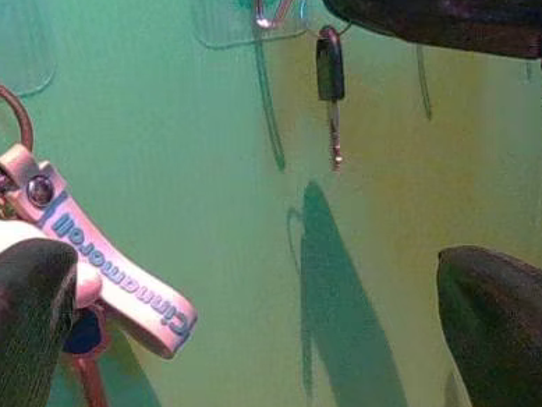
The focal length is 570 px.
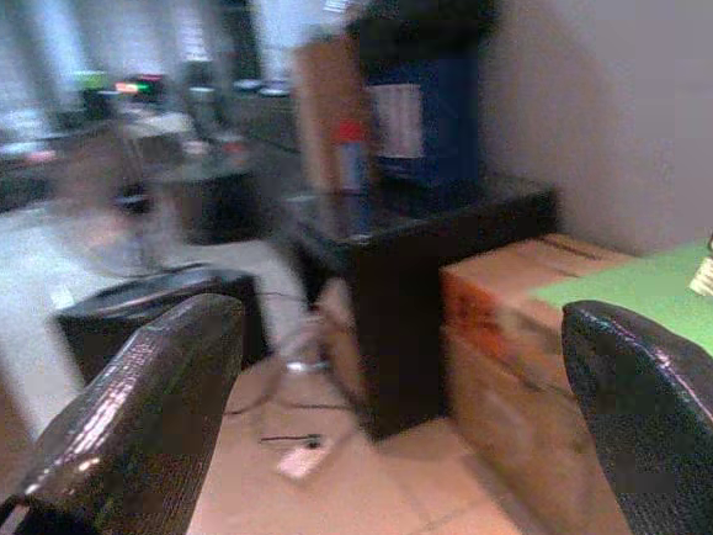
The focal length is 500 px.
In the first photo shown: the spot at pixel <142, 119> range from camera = 16 centimetres.
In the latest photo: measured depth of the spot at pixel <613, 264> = 86 centimetres.
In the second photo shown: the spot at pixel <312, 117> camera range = 110 centimetres.
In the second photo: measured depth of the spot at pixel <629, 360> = 8 centimetres.
